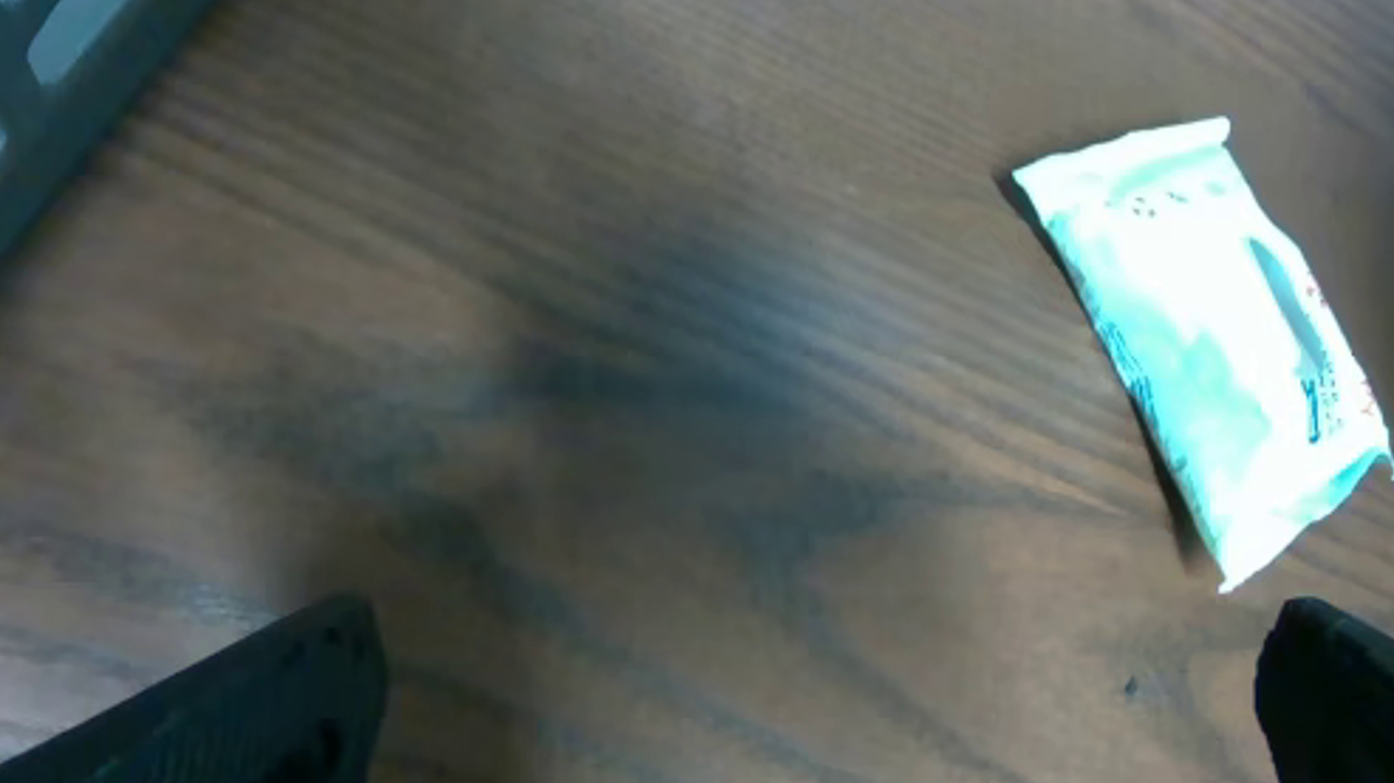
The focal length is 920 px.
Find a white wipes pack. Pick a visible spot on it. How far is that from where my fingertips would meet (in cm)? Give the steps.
Where the fingertips would meet: at (805, 649), depth ≈ 9.5 cm
White wipes pack: at (1208, 309), depth ≈ 24.5 cm
Ahead = object depth − fingertip depth = 24.5 − 9.5 = 15.0 cm
Right of the fingertips ≈ 10.6 cm
Down from the fingertips ≈ -3.8 cm
Straight-line distance = √(ahead² + right² + down²) = √(15.0² + 10.6² + (-3.8)²) = 18.8 cm
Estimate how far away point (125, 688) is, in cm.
15.1
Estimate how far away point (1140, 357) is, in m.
0.247
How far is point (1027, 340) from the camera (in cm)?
25.1
